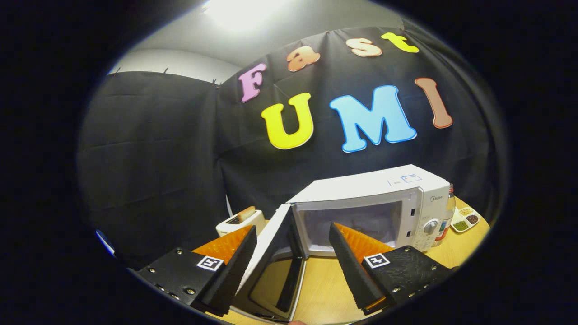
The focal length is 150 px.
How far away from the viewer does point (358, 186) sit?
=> roughly 34.9 centimeters
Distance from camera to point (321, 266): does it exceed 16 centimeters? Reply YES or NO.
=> YES
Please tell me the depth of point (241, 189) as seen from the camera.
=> roughly 94.2 centimeters
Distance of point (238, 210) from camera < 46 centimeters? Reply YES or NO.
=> NO
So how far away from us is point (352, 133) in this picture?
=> roughly 60.2 centimeters
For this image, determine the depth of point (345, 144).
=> roughly 63.1 centimeters
